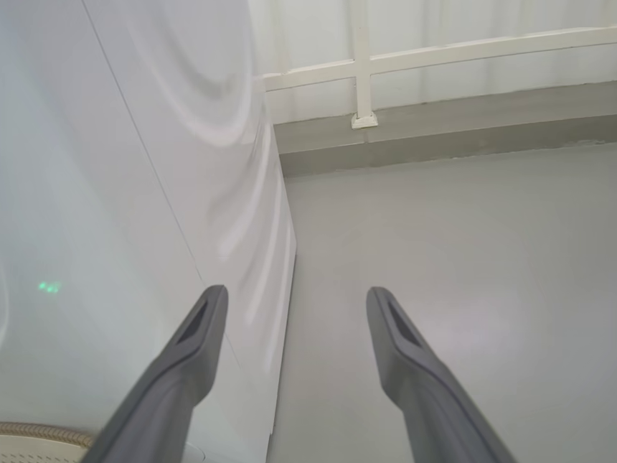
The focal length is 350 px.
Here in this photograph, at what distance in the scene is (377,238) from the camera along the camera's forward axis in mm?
742

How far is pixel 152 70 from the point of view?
0.228 m

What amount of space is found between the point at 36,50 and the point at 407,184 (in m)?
0.840

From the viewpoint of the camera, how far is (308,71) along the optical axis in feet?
3.358

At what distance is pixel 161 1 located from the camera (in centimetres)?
24.9

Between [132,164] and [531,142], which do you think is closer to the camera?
[132,164]

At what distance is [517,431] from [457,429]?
0.445 meters

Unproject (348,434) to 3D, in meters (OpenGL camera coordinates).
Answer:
(0.049, -0.254, -0.420)

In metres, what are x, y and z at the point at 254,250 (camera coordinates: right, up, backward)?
(-0.067, -0.022, -0.421)

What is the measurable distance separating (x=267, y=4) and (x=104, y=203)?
39.13 inches

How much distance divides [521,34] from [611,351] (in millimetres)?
842

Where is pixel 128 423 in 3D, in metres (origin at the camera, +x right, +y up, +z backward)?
(-0.033, -0.035, -0.059)

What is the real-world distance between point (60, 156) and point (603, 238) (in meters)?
0.802

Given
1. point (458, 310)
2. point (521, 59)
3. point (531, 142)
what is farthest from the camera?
point (521, 59)

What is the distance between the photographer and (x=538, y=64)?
42.92 inches

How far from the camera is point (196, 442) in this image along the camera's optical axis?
329 mm

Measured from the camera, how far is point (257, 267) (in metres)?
0.426

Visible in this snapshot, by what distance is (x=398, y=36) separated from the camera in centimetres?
100.5

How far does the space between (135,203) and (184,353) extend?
0.143 m

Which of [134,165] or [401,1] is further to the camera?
[401,1]

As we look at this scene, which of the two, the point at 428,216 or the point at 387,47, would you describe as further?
the point at 387,47

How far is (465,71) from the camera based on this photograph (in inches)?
43.87

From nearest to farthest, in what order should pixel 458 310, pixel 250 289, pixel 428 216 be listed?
pixel 250 289, pixel 458 310, pixel 428 216
